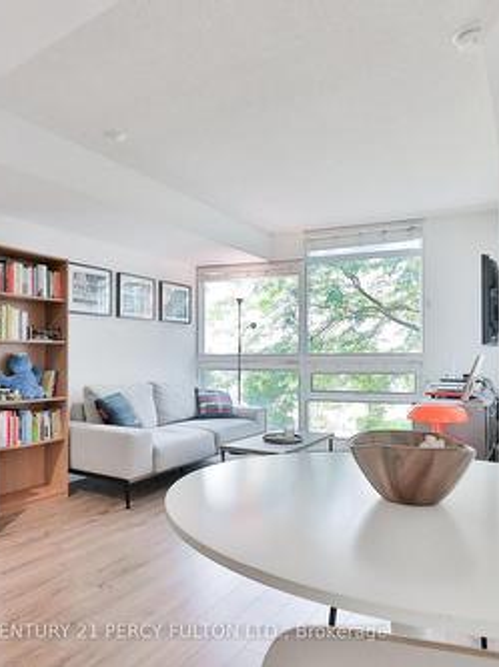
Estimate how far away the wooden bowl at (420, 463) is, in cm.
100.4
